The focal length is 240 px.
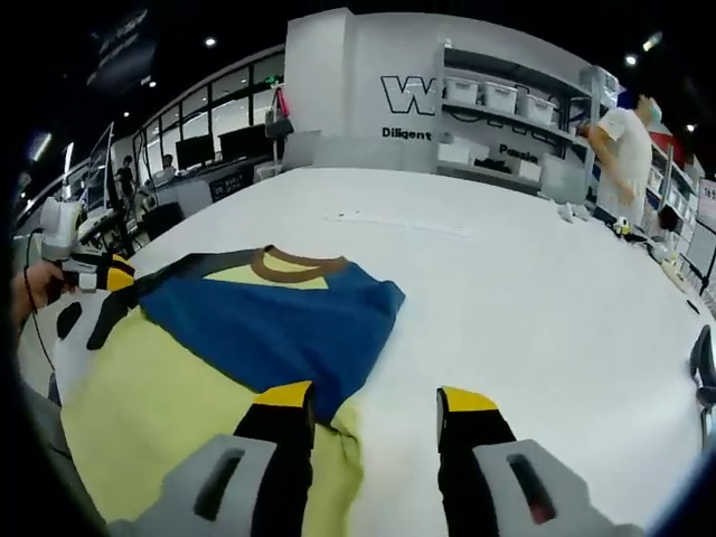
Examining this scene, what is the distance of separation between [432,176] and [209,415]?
978 mm

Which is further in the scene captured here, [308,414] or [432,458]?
[432,458]

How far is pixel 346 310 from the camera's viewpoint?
0.733 ft

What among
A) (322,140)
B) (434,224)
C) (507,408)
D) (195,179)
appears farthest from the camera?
(195,179)

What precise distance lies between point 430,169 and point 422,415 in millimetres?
2611

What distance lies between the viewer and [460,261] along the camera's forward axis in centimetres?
32.2

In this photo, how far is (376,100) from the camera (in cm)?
198.7

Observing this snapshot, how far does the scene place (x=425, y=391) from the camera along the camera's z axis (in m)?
0.164

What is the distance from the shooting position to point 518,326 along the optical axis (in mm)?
216

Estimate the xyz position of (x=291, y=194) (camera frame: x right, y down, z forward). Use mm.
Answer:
(-229, -243, 608)

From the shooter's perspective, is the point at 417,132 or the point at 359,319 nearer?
the point at 359,319

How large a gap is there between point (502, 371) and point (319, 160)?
1208 millimetres

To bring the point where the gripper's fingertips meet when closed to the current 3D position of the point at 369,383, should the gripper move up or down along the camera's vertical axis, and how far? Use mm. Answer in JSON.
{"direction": "down", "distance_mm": 24}

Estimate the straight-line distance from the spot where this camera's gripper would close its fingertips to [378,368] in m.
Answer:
0.057

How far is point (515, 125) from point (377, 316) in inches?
107.01

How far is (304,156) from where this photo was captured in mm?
1981

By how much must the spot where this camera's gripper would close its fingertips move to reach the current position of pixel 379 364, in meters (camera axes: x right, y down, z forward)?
(-0.005, 0.014, 0.057)

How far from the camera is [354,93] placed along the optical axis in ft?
6.439

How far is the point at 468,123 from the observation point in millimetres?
1936

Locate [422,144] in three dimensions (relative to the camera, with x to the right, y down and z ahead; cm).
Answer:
(53.3, -145.3, 220.1)

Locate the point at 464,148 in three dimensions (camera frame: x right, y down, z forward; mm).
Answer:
(786, -1125, 1678)

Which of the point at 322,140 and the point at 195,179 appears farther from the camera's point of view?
the point at 195,179

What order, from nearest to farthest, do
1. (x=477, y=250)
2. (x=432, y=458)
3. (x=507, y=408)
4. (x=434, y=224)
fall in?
(x=432, y=458) → (x=507, y=408) → (x=477, y=250) → (x=434, y=224)

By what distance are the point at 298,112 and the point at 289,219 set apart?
2331 millimetres

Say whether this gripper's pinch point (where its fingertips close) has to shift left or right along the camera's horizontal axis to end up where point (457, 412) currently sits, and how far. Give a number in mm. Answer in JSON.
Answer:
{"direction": "right", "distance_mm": 22}

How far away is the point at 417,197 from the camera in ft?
1.902

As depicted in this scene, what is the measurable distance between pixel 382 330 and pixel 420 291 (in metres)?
0.085
